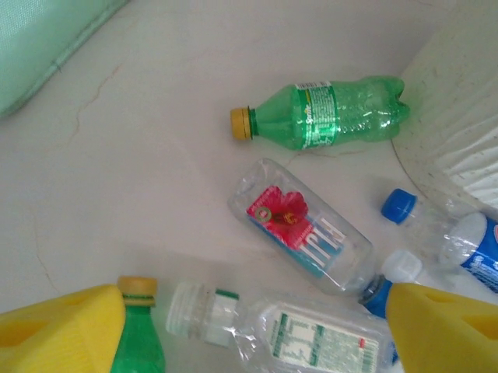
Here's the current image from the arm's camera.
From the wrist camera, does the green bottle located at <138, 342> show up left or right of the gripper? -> Left.
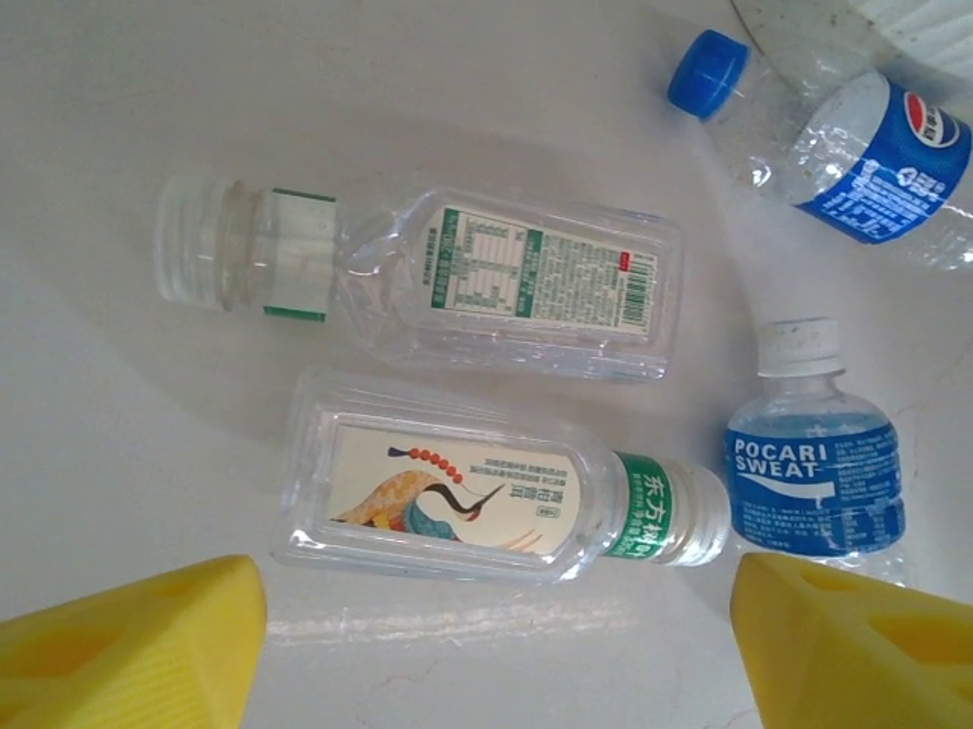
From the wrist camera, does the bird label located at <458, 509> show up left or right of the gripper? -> Left.
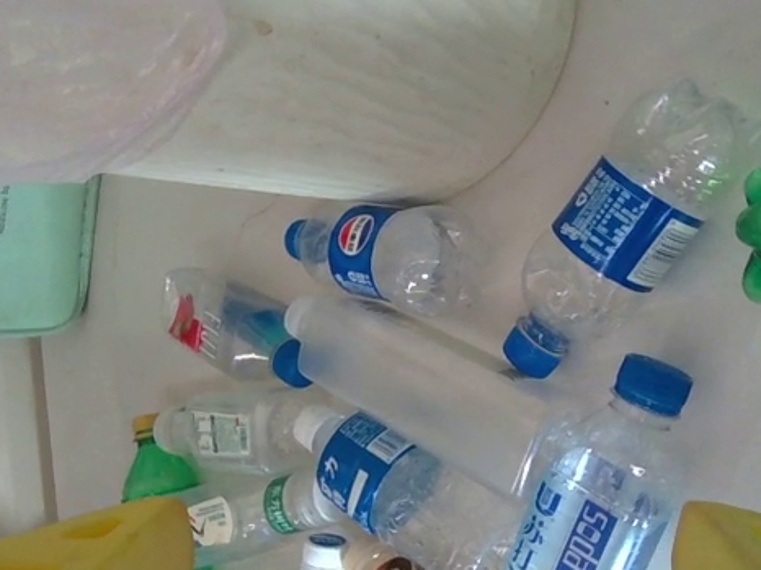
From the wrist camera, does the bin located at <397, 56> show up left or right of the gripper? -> Left.
